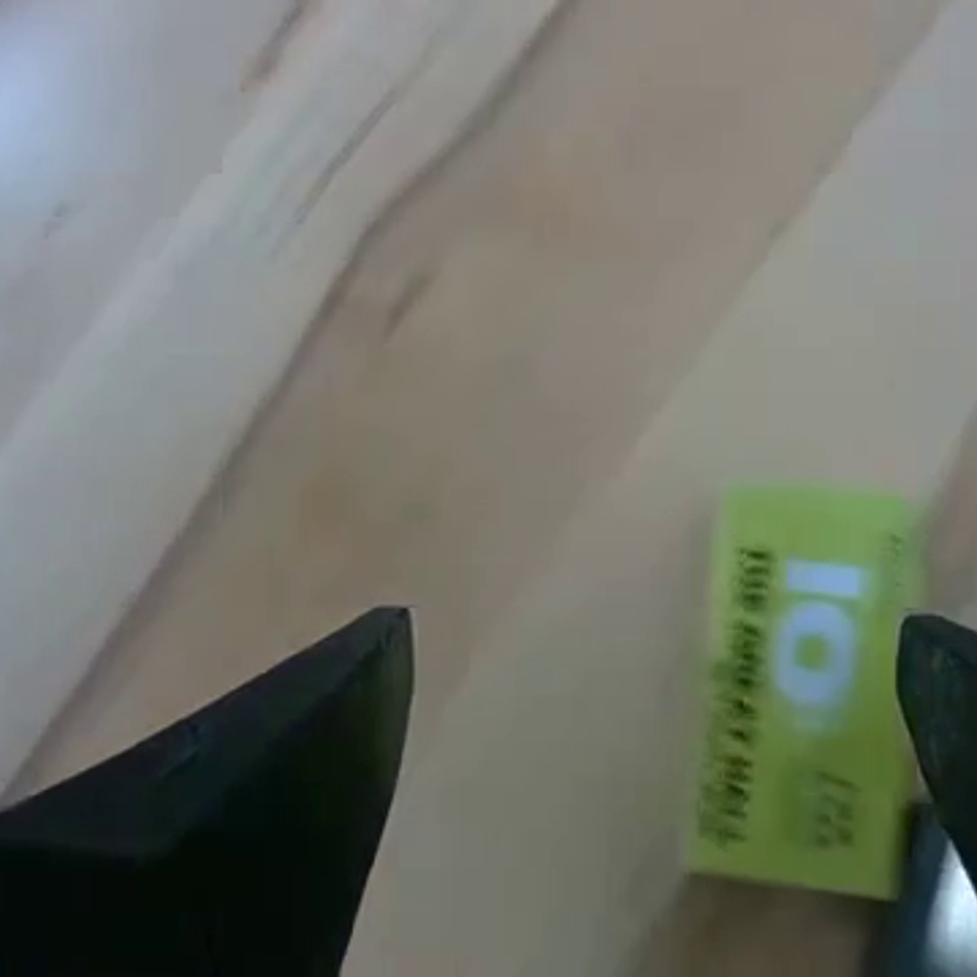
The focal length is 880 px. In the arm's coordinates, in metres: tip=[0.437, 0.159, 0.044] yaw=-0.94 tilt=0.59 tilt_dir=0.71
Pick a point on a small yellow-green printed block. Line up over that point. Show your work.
Small yellow-green printed block: at (801, 679)
Going straight down, the gripper lands at: (653, 662)
Offset right in the image ≈ 0.023 m
Offset up in the image ≈ -0.003 m
Image right, in the arm's axes = (cos(yaw), sin(yaw)) = (cos(-0.94), sin(-0.94)) = (0.590, -0.808)
Image up, in the arm's axes = (-sin(yaw), cos(yaw)) = (0.808, 0.590)
Move = offset right × image right + offset up × image up = 0.023 × (0.590, -0.808) + (-0.003) × (0.808, 0.590) = (0.011, -0.020) m
New position = tip + move = (0.437, 0.159) + (0.011, -0.020) = (0.448, 0.139) m
Distance to move = √(0.011² + (-0.020)²) = 0.023 m
Lined up before the move (within 0.02 m)? 0.023 ≥ 0.02, so no
